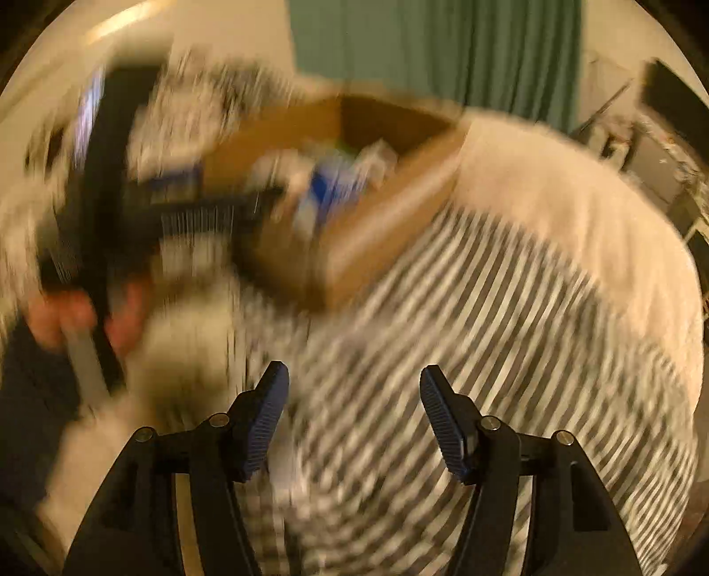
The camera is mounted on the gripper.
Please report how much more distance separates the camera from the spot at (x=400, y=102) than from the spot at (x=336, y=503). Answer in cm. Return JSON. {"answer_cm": 11.9}
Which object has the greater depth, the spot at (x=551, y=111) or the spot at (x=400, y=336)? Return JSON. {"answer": "spot at (x=551, y=111)"}
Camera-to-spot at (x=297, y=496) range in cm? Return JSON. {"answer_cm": 19.3}
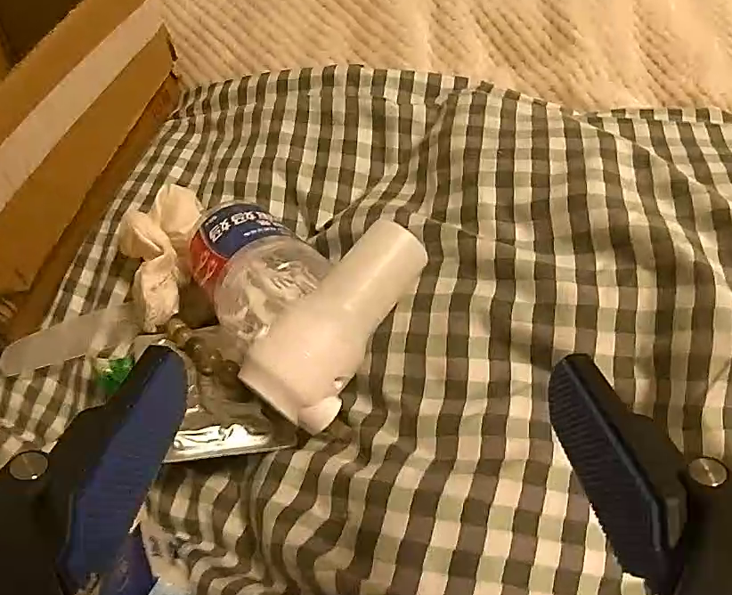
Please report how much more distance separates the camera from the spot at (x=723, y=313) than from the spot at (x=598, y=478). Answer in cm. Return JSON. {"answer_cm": 10.3}
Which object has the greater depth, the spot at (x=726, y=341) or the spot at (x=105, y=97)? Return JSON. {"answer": "spot at (x=105, y=97)"}
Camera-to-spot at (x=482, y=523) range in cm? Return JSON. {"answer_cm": 19.0}
